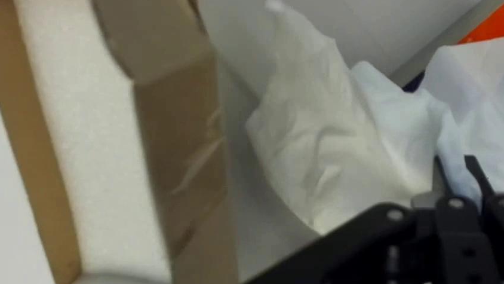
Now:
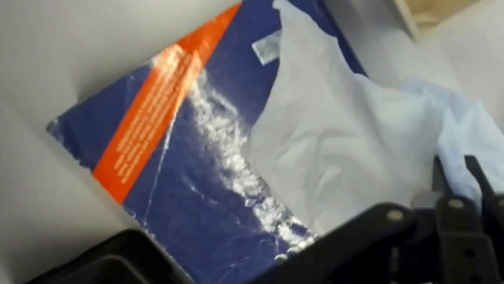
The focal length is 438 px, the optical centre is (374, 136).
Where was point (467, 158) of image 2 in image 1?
moved
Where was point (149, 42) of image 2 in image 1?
[414, 42]
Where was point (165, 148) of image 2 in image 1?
hidden
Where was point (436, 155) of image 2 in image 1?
moved
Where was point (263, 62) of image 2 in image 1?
out of view
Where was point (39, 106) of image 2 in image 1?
hidden
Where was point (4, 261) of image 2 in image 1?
hidden
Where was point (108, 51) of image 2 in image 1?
[372, 59]
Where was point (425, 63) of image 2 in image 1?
out of view
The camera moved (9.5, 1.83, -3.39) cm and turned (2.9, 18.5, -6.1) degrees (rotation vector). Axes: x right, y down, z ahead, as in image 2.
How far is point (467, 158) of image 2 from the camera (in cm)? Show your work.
Same point in image 1: it moved, so can't triangulate
Depth by eye ≈ 16.2 cm
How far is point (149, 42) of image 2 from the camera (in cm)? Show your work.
Same point in image 1: (414, 42)
Lens distortion: small
Corrected for the turn = (414, 42) rotated by (-2.9, -18.5, 6.1) degrees = (280, 61)
Disparity in x = 280 - 149 = 131 px
Pixels from centre = 280 - 374 = -94 px
Depth = (focal length × move right - pixels from centre × move ahead) / disparity = (438 × 9.5 - (-94) × (-3.39)) / 131 = (4161 - 318.66) / 131 = 3842.34 / 131 = 29.3 cm
